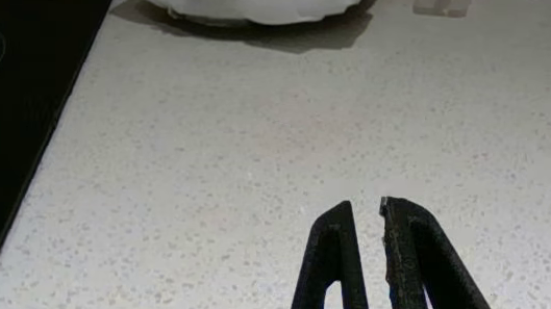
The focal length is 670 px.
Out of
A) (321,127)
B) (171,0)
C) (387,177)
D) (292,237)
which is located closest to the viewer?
(292,237)

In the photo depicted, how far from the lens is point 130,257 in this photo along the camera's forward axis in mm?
319

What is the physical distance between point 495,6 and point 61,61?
1.118 ft

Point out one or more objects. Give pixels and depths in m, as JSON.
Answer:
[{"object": "white speckled counter", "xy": [543, 175], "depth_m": 0.354}]

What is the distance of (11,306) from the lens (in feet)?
0.971

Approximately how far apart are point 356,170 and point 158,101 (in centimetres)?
15.1

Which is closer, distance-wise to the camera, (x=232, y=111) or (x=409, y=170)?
(x=409, y=170)

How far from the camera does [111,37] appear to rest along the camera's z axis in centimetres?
54.8

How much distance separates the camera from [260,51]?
1.679ft

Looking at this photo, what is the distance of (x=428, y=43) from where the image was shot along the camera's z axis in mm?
506

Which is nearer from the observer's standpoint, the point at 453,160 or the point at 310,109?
the point at 453,160

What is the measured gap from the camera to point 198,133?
414 millimetres

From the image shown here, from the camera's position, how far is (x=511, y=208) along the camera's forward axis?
0.330 metres

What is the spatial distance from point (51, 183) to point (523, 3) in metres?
0.403

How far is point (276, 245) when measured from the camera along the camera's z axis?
0.318 metres

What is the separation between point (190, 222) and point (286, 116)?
11.5 centimetres

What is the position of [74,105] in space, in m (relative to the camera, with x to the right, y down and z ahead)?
(-0.129, -0.030, 0.454)

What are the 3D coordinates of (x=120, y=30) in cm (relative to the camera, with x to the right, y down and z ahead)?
(-12.1, -9.6, 56.0)
